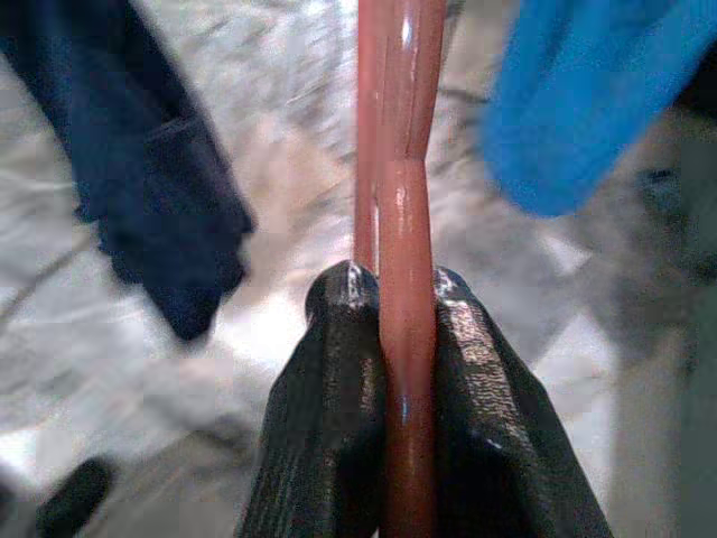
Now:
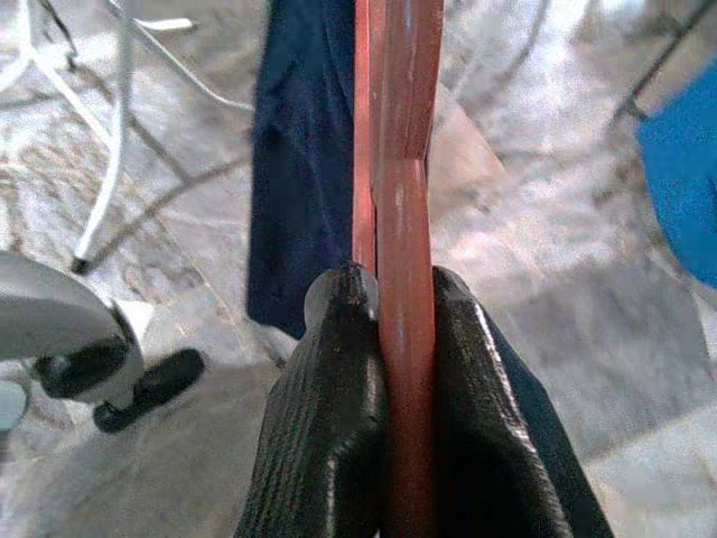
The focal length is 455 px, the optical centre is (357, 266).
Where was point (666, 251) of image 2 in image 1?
[505, 200]
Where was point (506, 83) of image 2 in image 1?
[327, 92]
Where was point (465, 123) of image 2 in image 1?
[303, 139]
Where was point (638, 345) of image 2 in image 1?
[508, 286]
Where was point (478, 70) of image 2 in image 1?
[298, 86]
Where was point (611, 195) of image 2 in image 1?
[448, 165]
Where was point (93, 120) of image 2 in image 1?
out of view
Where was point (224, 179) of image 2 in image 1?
[74, 268]
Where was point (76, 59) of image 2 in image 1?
out of view
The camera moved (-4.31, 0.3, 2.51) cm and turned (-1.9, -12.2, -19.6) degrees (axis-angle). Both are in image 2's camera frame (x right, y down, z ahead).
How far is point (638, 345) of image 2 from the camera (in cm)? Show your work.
Same point in image 1: (508, 286)
Lens distortion: small
Without the rotation = (508, 286) rotated by (1.9, 12.2, 19.6) degrees = (608, 344)
Shift in x = 608 − 638 = -30 px
Pixels from centre = 608 − 357 = 251 px
Depth = (focal length × move right − pixels from centre × move ahead) / shift = (455 × (-4.31) − 251 × 2.51) / (-30) = (-1961.05 − 630.01) / (-30) = -2591.06 / (-30) = 86.4 cm
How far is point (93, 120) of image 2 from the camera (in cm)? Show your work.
Same point in image 1: out of view, so can't triangulate
Depth ≈ 89.0 cm
